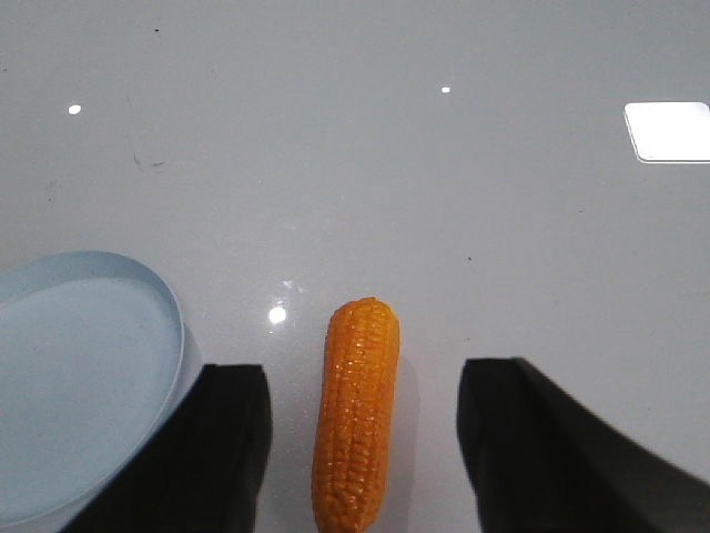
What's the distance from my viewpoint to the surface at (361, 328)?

31.6 centimetres from the camera.

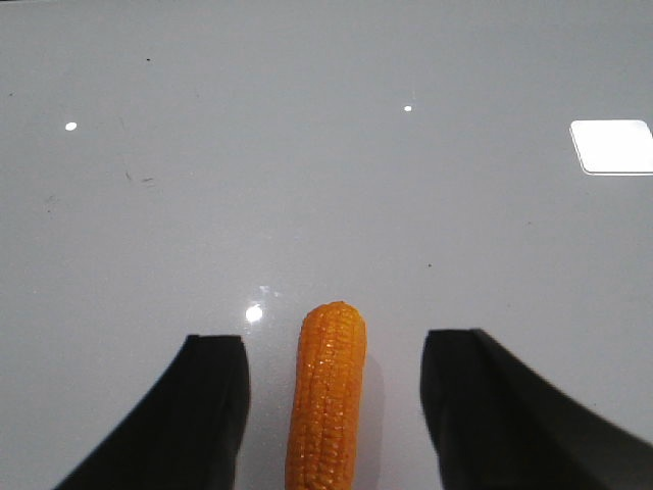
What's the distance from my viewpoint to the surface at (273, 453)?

31.9 centimetres from the camera.

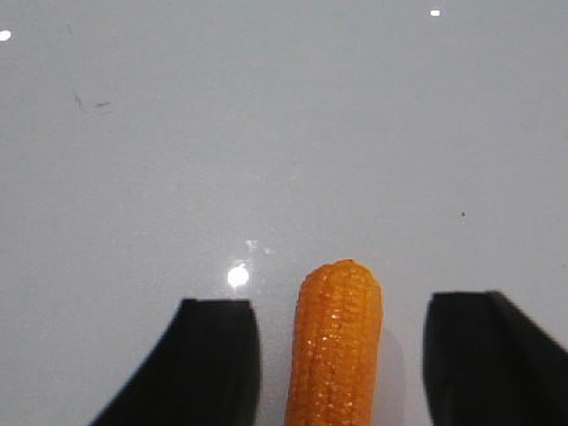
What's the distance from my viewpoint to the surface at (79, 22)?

56.7 centimetres from the camera.

